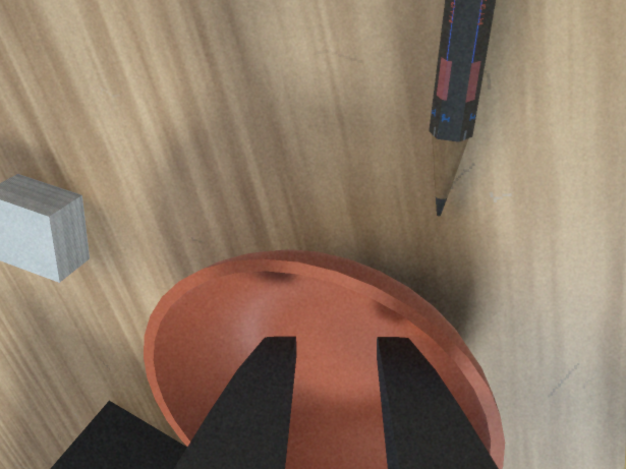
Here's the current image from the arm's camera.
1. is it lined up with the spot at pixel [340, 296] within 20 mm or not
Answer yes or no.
Yes.
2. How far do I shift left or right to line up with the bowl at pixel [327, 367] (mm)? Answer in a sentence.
To be in line with the bowl, the fingertips should slide 3 mm to the left.
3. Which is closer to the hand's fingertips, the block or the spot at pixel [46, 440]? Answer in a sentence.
Weighing the block against the spot at pixel [46, 440], the one closer to the hand is the block.
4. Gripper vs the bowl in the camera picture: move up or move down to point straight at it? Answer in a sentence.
To face the bowl head-on, the arm should shift in its camera frame down.
